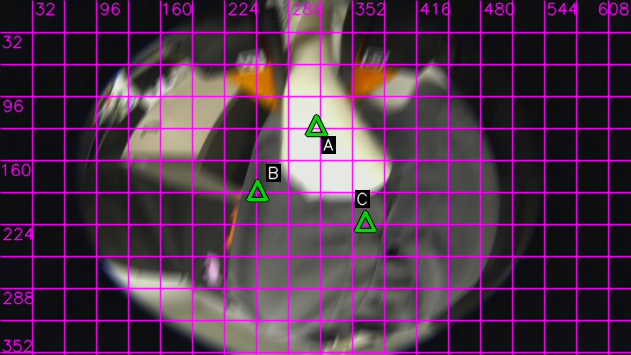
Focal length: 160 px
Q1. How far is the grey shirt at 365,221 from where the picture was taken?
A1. around 0.183 m

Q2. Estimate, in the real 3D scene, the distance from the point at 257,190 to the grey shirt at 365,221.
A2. around 0.150 m

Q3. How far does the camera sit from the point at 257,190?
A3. around 0.214 m

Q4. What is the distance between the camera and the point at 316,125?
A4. around 0.107 m

